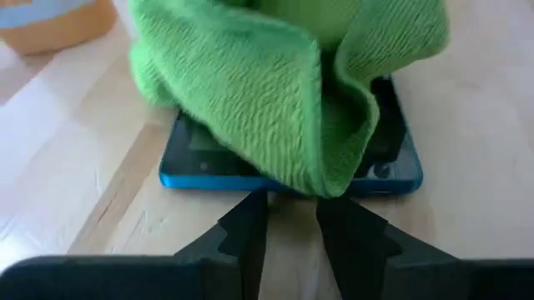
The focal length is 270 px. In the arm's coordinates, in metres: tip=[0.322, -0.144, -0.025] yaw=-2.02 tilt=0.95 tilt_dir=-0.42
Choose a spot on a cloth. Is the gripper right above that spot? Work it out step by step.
Cloth: at (225, 54)
Spot straight below the gripper: (294, 200)
Error right in the picture ≈ -0.019 m
Error up in the picture ≈ 0.021 m
Picture right, in the arm's axes = (cos(yaw), sin(yaw)) = (cos(-2.02), sin(-2.02)) = (-0.434, -0.901)
Picture up, in the arm's axes = (-sin(yaw), cos(yaw)) = (0.901, -0.434)
Move = error right × picture right + error up × picture up = -0.019 × (-0.434, -0.901) + 0.021 × (0.901, -0.434) = (0.027, 0.008) m
New position = tip + move = (0.322, -0.144) + (0.027, 0.008) = (0.349, -0.136) m
Length of the move = √(0.027² + 0.008²) = 0.028 m
Lined up (within 0.02 m)? 0.028 ≥ 0.02, so no
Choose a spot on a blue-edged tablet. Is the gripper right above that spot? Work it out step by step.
Blue-edged tablet: at (201, 166)
Spot straight below the gripper: (294, 200)
Error right in the picture ≈ -0.035 m
Error up in the picture ≈ 0.009 m
Picture right, in the arm's axes = (cos(yaw), sin(yaw)) = (cos(-2.02), sin(-2.02)) = (-0.434, -0.901)
Picture up, in the arm's axes = (-sin(yaw), cos(yaw)) = (0.901, -0.434)
Move = error right × picture right + error up × picture up = -0.035 × (-0.434, -0.901) + 0.009 × (0.901, -0.434) = (0.023, 0.028) m
New position = tip + move = (0.322, -0.144) + (0.023, 0.028) = (0.345, -0.116) m
Length of the move = √(0.023² + 0.028²) = 0.036 m
Lined up (within 0.02 m)? 0.036 ≥ 0.02, so no
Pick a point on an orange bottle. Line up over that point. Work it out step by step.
Orange bottle: at (68, 28)
Spot straight below the gripper: (294, 200)
Error right in the picture ≈ -0.137 m
Error up in the picture ≈ 0.115 m
Picture right, in the arm's axes = (cos(yaw), sin(yaw)) = (cos(-2.02), sin(-2.02)) = (-0.434, -0.901)
Picture up, in the arm's axes = (-sin(yaw), cos(yaw)) = (0.901, -0.434)
Move = error right × picture right + error up × picture up = -0.137 × (-0.434, -0.901) + 0.115 × (0.901, -0.434) = (0.163, 0.074) m
New position = tip + move = (0.322, -0.144) + (0.163, 0.074) = (0.485, -0.070) m
Length of the move = √(0.163² + 0.074²) = 0.179 m
Lined up to begin with (within 0.02 m)? 0.179 ≥ 0.02, so no
